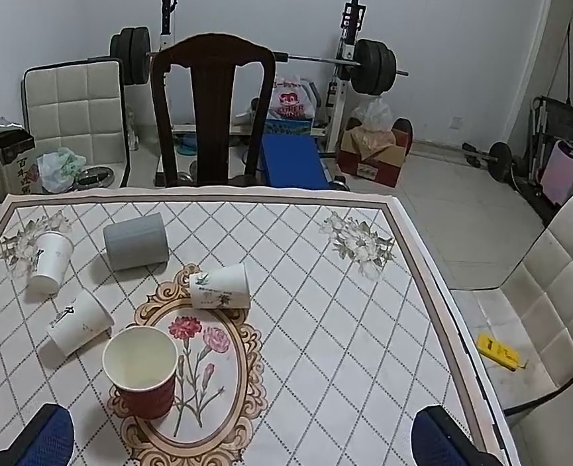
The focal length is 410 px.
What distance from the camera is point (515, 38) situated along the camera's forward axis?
241.9 centimetres

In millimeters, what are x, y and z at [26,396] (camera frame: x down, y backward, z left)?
(216, -446, 356)

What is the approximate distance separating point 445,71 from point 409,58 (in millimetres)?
305

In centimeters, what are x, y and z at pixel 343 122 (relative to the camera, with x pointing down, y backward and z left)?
(-68.3, -245.7, -35.8)

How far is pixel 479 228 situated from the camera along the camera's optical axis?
2.275m

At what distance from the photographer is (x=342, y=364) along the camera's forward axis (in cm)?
57.2

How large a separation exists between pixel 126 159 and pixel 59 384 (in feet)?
3.870

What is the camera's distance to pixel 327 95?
247.4 cm

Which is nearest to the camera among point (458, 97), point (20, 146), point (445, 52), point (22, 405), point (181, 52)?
point (22, 405)

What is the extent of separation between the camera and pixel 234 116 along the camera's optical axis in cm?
242.4

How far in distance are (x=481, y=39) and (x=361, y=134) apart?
126.4 cm

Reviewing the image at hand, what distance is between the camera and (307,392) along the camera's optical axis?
0.529 m

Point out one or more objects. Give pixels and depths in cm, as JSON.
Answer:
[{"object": "red paper cup", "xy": [142, 372], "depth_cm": 41.0}, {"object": "grey cup", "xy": [136, 240], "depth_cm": 61.9}, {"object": "dark wooden chair", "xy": [213, 107], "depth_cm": 136.0}, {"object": "white padded chair", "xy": [570, 299], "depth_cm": 94.0}, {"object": "patterned tablecloth", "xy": [344, 372], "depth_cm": 56.4}]

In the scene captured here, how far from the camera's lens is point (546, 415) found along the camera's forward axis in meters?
1.313

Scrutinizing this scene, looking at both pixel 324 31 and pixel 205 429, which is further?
pixel 324 31

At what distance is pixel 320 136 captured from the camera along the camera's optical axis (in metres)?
2.475

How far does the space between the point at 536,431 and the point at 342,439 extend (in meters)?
1.298

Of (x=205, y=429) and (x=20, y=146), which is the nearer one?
(x=205, y=429)
